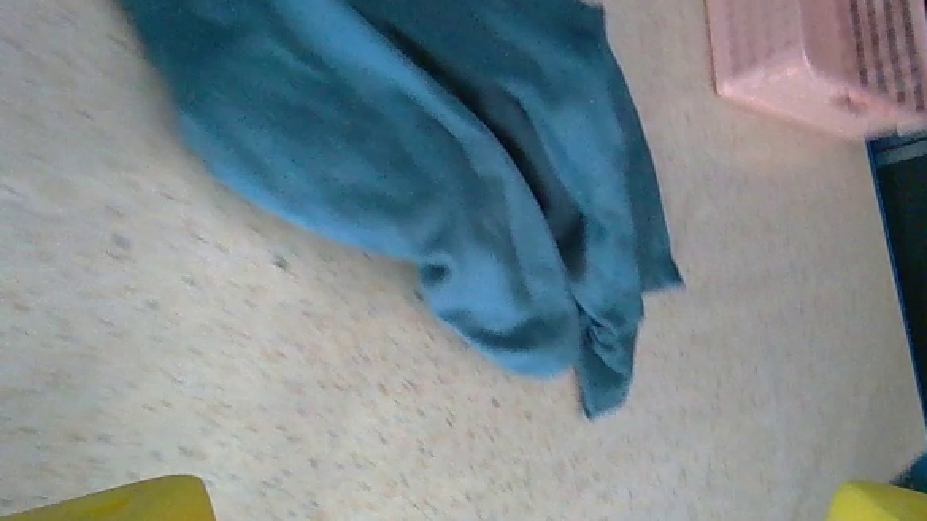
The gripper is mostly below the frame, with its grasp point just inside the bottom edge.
Q: How far left or right of the fingertips is the blue shirt near [416, 165]? Reply in plain English.
A: The off-center distance of the blue shirt near [416, 165] from the gripper centerline is 44 mm left.
Q: If the end effector travels 100 mm straight along where it's pointed, does it stop short of the blue shirt near [416, 165]?
A: yes
